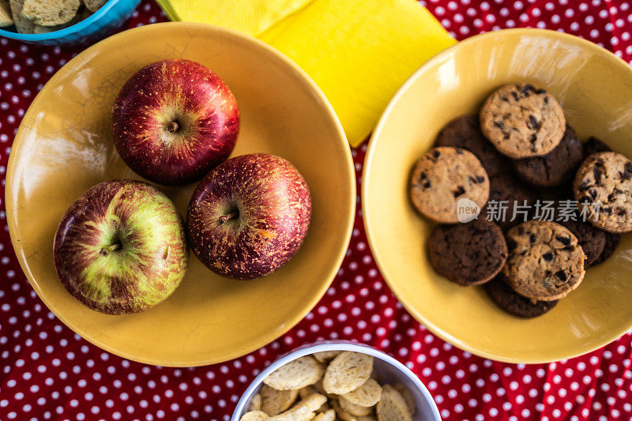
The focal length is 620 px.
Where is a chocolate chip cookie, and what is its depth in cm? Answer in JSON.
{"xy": [522, 121], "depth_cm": 38.3}
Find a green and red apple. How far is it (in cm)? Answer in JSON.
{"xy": [121, 248], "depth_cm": 33.8}
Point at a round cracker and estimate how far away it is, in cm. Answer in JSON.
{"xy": [295, 374], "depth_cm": 37.4}
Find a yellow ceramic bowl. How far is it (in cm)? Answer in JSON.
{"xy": [92, 158], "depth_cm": 38.7}
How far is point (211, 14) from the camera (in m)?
0.395
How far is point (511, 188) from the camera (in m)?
0.394
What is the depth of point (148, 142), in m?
0.339
